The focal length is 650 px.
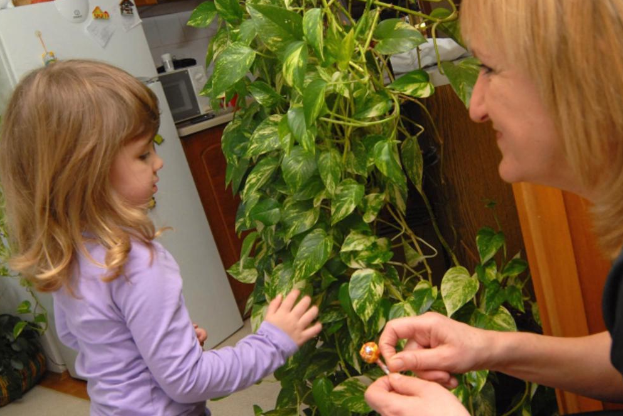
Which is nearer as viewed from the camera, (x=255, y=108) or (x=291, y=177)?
(x=291, y=177)

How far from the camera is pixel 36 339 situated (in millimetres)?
2983

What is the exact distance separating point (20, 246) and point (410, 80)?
0.77 meters

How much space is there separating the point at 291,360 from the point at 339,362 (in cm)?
11

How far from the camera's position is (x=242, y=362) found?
1.15 meters

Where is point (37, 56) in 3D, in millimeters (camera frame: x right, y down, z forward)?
(-1007, -558, 2422)

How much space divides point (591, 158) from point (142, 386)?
0.84 m

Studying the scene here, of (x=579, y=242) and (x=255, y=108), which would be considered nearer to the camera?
(x=579, y=242)

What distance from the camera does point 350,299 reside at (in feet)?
4.00

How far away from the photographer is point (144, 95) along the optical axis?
1203 mm

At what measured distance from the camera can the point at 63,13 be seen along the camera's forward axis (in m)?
2.49

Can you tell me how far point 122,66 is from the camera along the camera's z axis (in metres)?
2.64

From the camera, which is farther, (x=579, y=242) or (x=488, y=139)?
(x=488, y=139)

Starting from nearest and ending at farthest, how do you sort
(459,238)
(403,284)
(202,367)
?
(202,367) → (403,284) → (459,238)

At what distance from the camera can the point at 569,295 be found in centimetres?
115

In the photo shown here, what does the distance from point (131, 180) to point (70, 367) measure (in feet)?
6.66

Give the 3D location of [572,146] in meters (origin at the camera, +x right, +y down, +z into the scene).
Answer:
(0.27, -0.06, 0.67)

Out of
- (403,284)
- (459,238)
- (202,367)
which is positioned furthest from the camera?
(459,238)

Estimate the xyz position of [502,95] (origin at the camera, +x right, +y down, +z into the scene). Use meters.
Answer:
(0.22, -0.13, 0.74)

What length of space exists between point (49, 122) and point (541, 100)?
81 centimetres

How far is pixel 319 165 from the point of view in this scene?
122 cm

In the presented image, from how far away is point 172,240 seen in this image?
2.75 metres
